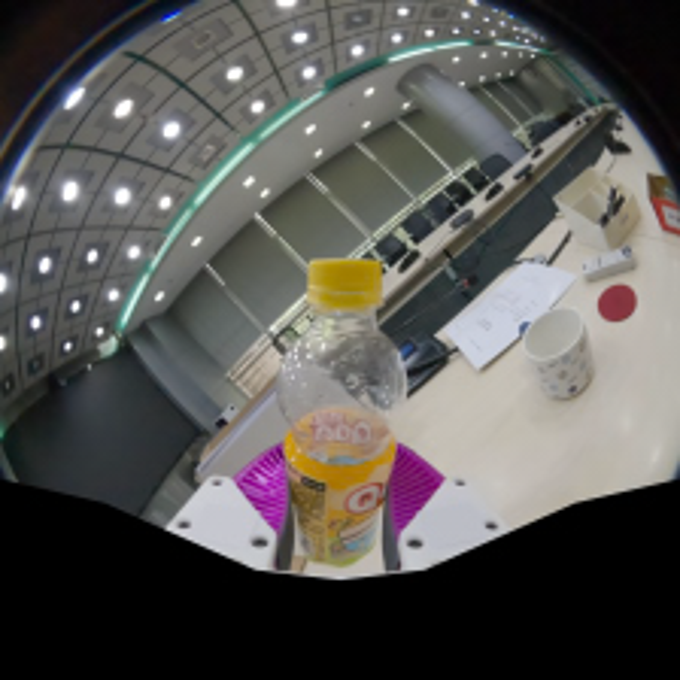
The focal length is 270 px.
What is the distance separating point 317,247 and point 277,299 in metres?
1.272

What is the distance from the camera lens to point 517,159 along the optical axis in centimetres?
274.8

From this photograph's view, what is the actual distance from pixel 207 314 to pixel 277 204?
8.602 feet

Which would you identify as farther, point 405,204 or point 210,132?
point 405,204

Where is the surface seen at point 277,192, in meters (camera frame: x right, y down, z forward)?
(-1.214, -2.837, 4.488)

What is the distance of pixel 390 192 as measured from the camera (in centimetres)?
492.6

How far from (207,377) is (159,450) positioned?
177.7 centimetres

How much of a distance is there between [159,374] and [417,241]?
5141 millimetres

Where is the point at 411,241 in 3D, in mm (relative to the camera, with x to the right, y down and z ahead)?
(1351, -1865, 4704)

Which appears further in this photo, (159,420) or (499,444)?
(159,420)

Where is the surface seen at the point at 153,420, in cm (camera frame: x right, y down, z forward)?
(-288.8, 125.5, 318.4)

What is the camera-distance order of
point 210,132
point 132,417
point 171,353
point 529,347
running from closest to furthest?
point 529,347, point 210,132, point 132,417, point 171,353

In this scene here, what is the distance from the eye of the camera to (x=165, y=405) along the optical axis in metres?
3.568

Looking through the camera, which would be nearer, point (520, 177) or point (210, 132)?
point (520, 177)

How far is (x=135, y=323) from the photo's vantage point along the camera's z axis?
3.572 meters

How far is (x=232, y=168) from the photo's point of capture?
104.62 inches

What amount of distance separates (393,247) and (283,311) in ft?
8.032

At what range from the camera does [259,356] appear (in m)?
5.189

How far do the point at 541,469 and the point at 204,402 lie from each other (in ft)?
15.875

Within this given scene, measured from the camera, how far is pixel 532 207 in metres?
1.455

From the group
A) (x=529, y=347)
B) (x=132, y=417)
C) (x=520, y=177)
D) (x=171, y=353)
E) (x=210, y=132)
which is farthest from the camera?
(x=171, y=353)

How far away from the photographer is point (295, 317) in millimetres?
5137

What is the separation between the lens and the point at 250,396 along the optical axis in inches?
209.06
